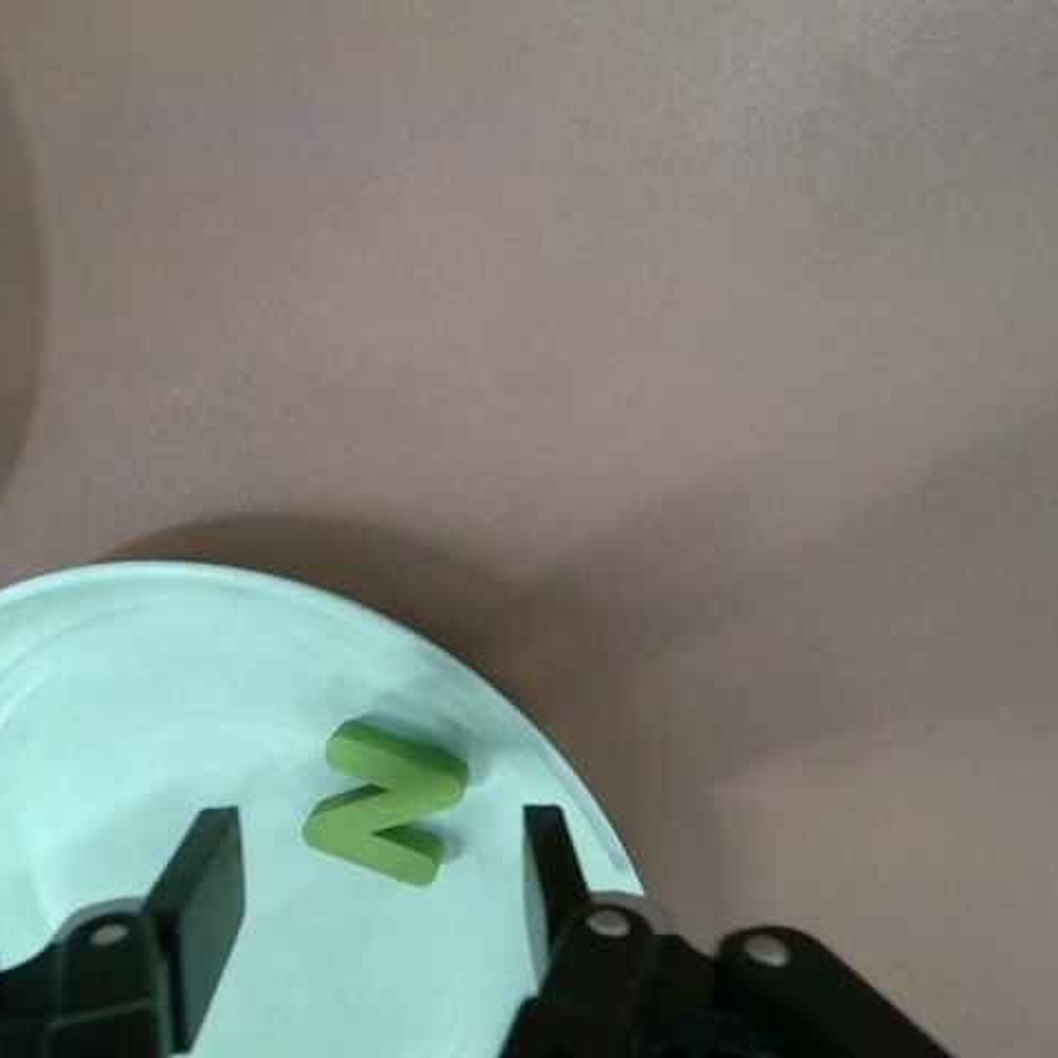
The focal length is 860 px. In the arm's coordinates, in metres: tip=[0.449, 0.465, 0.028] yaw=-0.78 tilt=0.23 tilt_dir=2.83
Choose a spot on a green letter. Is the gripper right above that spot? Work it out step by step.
Green letter: at (384, 801)
Spot straight below the gripper: (409, 780)
Gap right in the picture ≈ -0.006 m
Gap up in the picture ≈ -0.006 m
Picture right, in the arm's axes = (cos(yaw), sin(yaw)) = (cos(-0.78), sin(-0.78)) = (0.711, -0.703)
Picture up, in the arm's axes = (-sin(yaw), cos(yaw)) = (0.703, 0.711)
Move = gap right × picture right + gap up × picture up = -0.006 × (0.711, -0.703) + (-0.006) × (0.703, 0.711) = (-0.008, 0.000) m
Target = tip + move = (0.449, 0.465) + (-0.008, 0.000) = (0.441, 0.465) m
Length of the move = √((-0.008)² + 0.000²) = 0.008 m
Lined up (within 0.02 m)? 0.008 < 0.02, so yes
